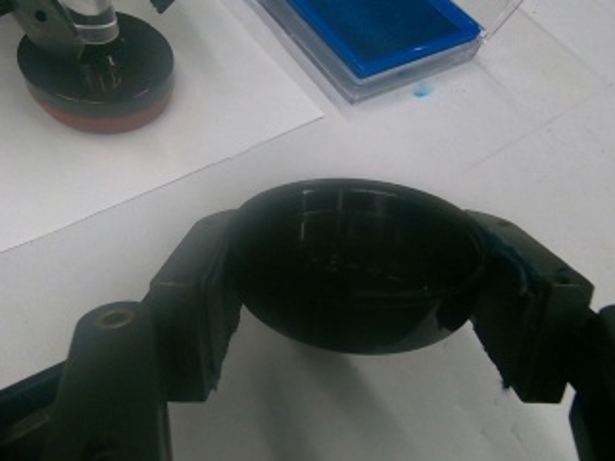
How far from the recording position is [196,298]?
0.068 metres

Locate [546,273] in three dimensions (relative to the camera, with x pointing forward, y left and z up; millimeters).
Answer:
(70, -41, -7)

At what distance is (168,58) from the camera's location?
0.516 ft

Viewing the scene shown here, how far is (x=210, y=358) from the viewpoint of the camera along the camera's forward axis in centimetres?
7.3

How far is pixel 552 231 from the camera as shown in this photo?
17.3cm

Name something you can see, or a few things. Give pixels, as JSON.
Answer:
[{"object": "black cap", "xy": [356, 260]}]

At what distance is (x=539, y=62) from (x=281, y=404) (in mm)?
233

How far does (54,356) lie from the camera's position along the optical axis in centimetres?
11.8

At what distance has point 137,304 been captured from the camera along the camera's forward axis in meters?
0.069

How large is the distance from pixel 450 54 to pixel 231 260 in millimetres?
177

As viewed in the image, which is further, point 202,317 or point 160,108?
point 160,108

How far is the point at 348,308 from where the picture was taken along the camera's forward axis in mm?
70

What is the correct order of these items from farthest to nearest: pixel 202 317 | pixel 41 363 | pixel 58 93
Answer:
pixel 58 93 → pixel 41 363 → pixel 202 317

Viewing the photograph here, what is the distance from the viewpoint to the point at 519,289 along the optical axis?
0.074 metres

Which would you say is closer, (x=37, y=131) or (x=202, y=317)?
(x=202, y=317)

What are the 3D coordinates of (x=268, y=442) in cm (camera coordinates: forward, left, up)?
(11.6, 1.1, -5.9)
